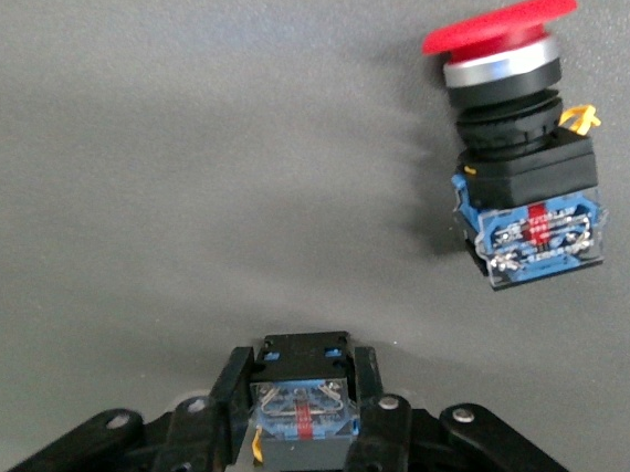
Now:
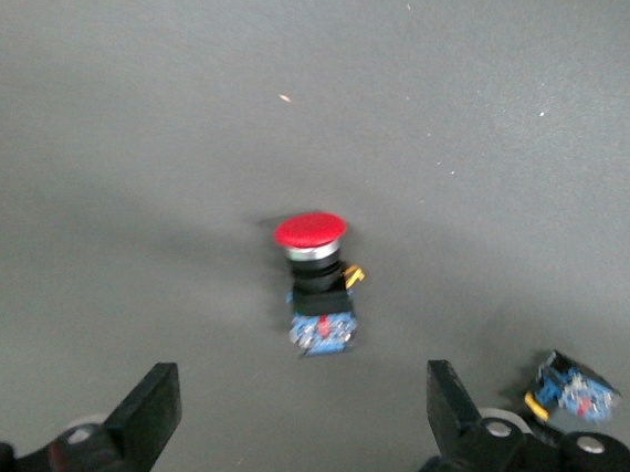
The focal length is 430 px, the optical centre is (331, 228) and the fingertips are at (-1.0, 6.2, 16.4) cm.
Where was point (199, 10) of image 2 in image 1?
out of view
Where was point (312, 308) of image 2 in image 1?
[514, 192]
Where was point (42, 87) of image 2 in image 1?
out of view
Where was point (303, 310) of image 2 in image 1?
[494, 198]
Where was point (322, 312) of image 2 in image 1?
[533, 197]
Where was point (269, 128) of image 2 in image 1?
out of view
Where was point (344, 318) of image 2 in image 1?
[579, 204]
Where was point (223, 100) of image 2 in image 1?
out of view
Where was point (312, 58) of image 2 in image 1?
out of view
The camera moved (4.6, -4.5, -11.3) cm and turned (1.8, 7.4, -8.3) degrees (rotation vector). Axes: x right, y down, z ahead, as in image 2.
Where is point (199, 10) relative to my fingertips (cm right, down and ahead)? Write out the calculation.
In image 1: out of view, so can't triangulate
Estimated depth ~ 21.7 cm
Right of the camera = (x - centre x) * depth / focal length = (199 - 331) * 21.7 / 430 = -6.7 cm
Down from the camera = (y - centre y) * depth / focal length = (10 - 228) * 21.7 / 430 = -11.0 cm
Offset = (right, down, depth) - fingertips = (-6.7, -11.0, 21.7) - (-1.0, 6.2, 16.4) = (-5.7, -17.2, 5.3) cm
Would the fingertips close on that exact spot? no
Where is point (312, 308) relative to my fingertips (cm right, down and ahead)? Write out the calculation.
In image 1: (514, 192)
Lens distortion: small
With the camera's turn undone = (514, 192) rotated by (-1.8, -7.4, 8.3) degrees = (454, 228)
Shift in x = 454 - 312 = 142 px
Pixels from centre = 454 - 331 = 123 px
Depth = (focal length * move right - pixels from centre * move ahead) / shift = (430 * 4.6 - 123 * (-11.3)) / 142 = (1978 - (-1389.9)) / 142 = 3367.9 / 142 = 23.7 cm
Right of the camera = (x - centre x) * depth / focal length = (312 - 331) * 23.7 / 430 = -1.0 cm
Down from the camera = (y - centre y) * depth / focal length = (308 - 228) * 23.7 / 430 = 4.4 cm
Offset = (right, down, depth) - fingertips = (-1.0, 4.4, 23.7) - (-1.0, 6.2, 16.4) = (0.0, -1.8, 7.3) cm
Would the fingertips close on that exact spot? no
